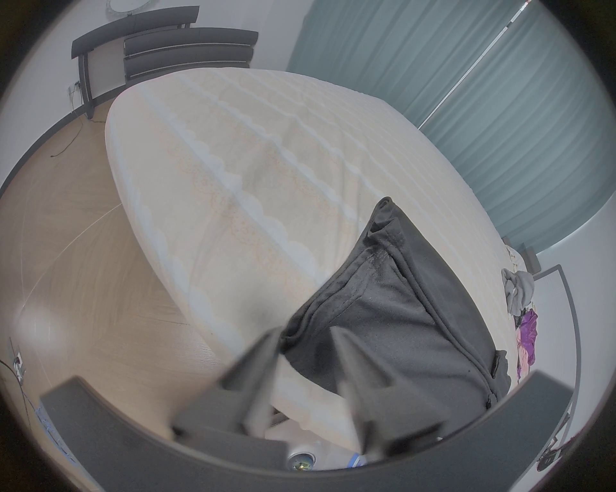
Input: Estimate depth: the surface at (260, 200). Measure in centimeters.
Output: 13 centimeters
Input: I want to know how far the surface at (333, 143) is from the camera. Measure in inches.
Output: 9 inches
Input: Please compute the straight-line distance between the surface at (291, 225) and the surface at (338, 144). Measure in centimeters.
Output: 18 centimeters
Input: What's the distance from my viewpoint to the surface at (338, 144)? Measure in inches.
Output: 9 inches
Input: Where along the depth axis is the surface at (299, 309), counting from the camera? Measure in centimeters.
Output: 11 centimeters
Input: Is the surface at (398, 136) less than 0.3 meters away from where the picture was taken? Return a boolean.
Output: false
